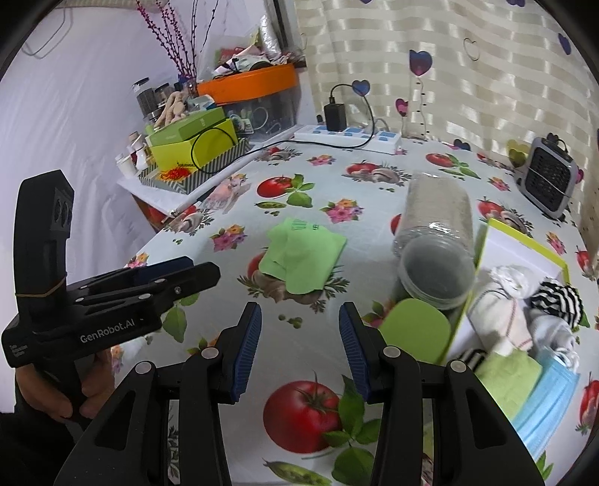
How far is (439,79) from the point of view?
1.049 feet

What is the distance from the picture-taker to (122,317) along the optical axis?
0.087 metres

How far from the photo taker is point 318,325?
21.2 centimetres

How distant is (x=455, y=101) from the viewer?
13.31 inches

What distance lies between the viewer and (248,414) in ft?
0.525

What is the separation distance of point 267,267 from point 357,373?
8.00 inches

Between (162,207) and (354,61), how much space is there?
576 mm

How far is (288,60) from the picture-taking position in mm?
475

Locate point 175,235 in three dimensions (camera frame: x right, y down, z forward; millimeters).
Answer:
(-213, -26, 359)

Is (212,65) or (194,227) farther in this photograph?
(212,65)

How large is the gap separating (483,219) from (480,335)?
204 mm

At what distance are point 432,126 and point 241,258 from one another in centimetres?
53.0

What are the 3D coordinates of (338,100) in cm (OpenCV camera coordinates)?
(10.7, -40.0, 51.2)

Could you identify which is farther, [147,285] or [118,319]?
[147,285]

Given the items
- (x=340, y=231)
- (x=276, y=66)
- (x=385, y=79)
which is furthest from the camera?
(x=276, y=66)

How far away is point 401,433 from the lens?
0.041 metres

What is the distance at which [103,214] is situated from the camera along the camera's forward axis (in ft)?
2.603

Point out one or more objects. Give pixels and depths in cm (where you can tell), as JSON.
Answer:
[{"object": "clear plastic jar", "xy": [434, 239]}, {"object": "striped black-and-white sock", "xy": [558, 299]}, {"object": "small grey heater", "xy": [548, 179]}, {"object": "power strip", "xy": [348, 136], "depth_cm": 46.2}, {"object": "green cloth", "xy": [509, 377]}, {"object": "blue face mask", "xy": [546, 403]}]
